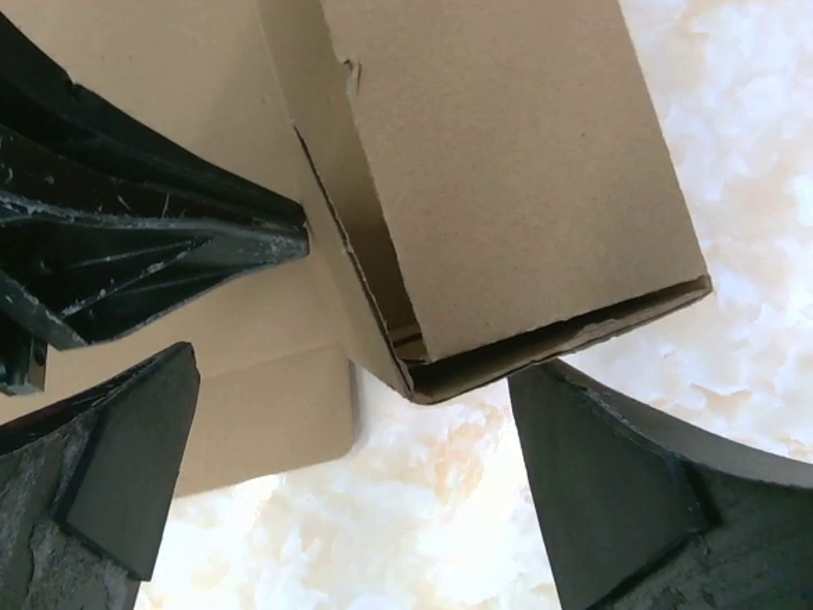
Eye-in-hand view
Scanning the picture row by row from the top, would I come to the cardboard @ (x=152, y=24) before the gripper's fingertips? Yes.
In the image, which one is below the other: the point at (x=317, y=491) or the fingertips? The point at (x=317, y=491).
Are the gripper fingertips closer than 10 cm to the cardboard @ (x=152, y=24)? No.
